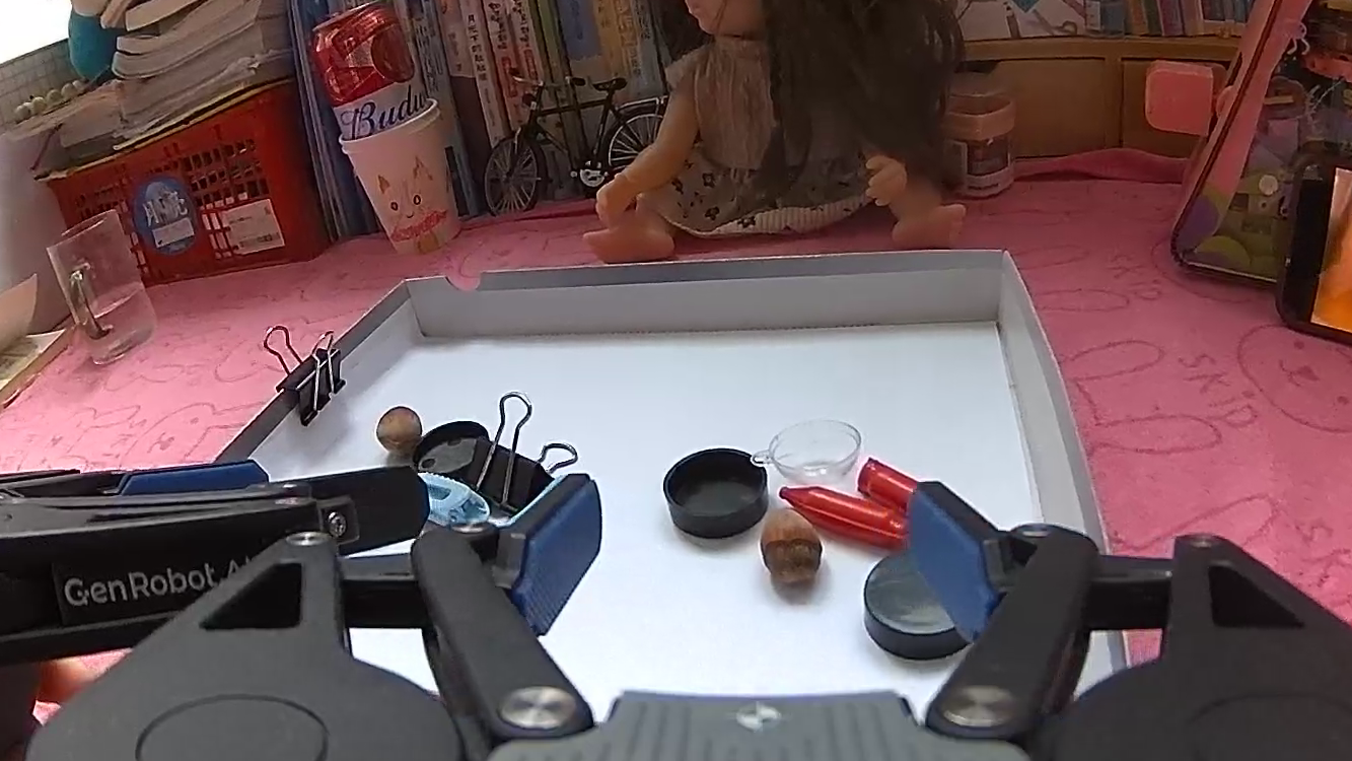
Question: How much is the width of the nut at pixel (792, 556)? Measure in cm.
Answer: Around 1.8 centimeters, I'd say.

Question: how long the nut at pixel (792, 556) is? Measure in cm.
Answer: It measures roughly 2.5 centimeters.

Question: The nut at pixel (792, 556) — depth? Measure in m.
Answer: Looks like 0.204 meters.

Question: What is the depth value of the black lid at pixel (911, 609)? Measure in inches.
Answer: Around 7.3 inches.

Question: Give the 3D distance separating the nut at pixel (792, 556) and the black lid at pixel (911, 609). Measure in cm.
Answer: Around 3.8 centimeters.

